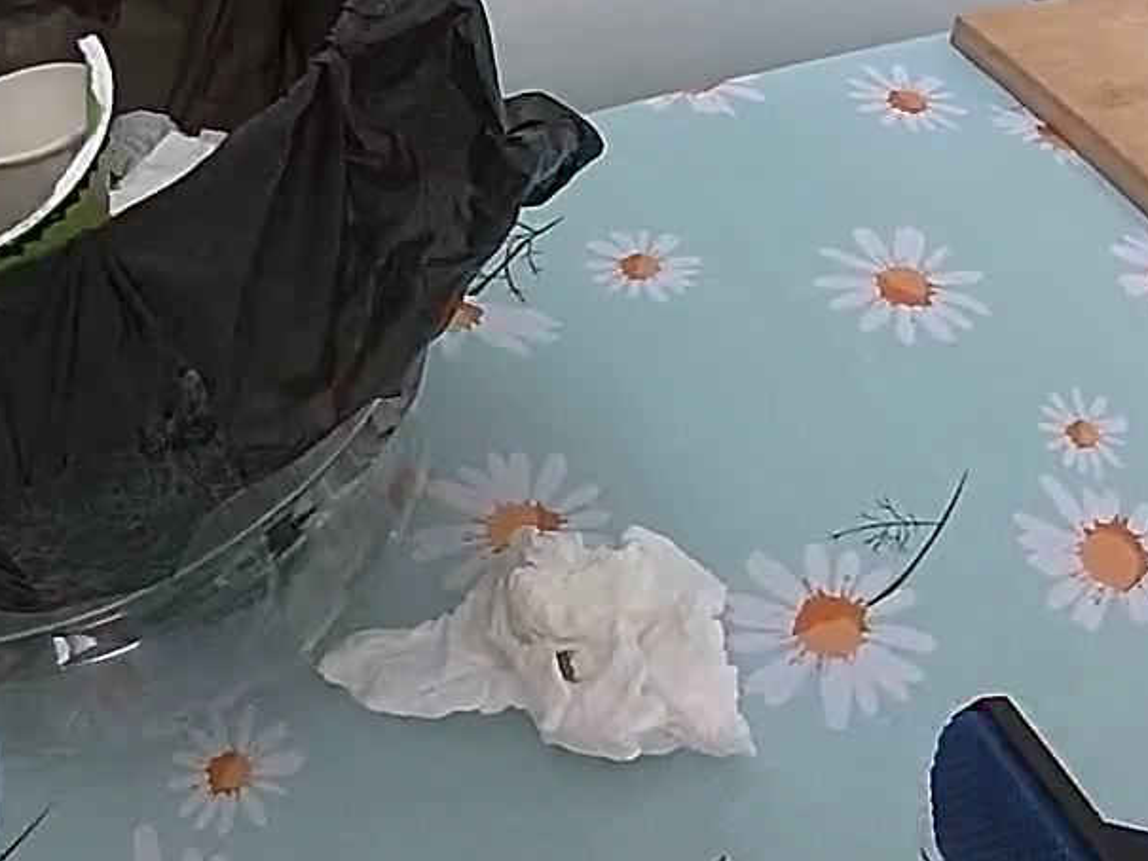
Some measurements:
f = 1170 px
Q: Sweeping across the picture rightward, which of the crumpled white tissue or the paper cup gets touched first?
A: the paper cup
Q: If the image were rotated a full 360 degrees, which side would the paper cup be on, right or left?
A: left
